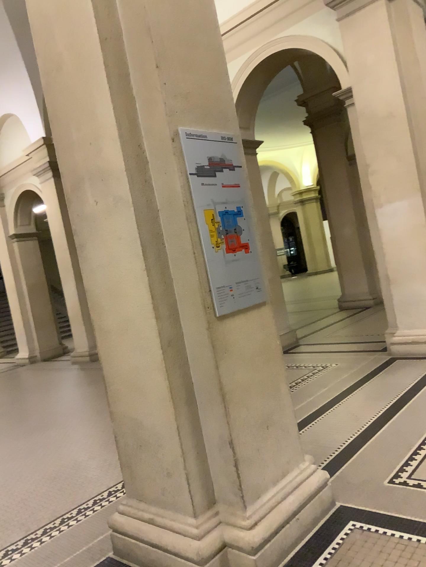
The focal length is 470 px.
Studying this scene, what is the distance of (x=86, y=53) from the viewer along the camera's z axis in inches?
89.6

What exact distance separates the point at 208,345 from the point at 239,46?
165cm

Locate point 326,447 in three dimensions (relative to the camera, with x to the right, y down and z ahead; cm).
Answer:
(79, 119, 329)

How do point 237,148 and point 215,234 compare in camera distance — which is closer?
point 215,234

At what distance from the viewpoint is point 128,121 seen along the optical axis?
223 cm

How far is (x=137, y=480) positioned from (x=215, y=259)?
126cm

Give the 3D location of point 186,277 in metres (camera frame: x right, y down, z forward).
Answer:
(-0.12, 0.00, 2.28)

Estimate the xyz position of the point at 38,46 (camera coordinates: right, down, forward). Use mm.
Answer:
(-931, -1235, 2527)

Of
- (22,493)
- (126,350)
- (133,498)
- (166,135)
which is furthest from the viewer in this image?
(22,493)

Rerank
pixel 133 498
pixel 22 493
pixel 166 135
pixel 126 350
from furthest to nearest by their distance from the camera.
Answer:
pixel 22 493, pixel 133 498, pixel 126 350, pixel 166 135

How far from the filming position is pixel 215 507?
227cm

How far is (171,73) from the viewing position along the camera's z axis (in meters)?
2.26

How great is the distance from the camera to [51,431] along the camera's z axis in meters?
4.93

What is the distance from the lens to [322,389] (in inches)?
181

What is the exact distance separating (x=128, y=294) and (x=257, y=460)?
1016 millimetres

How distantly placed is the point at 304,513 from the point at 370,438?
1143 mm

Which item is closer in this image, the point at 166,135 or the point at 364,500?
the point at 166,135

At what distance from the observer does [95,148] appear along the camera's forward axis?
2336 mm

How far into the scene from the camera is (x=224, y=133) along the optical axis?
2.46 m

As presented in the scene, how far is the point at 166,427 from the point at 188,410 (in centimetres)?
14

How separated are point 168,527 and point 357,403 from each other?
232cm

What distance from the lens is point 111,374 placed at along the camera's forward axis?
251cm

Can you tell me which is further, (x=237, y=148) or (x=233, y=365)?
(x=237, y=148)
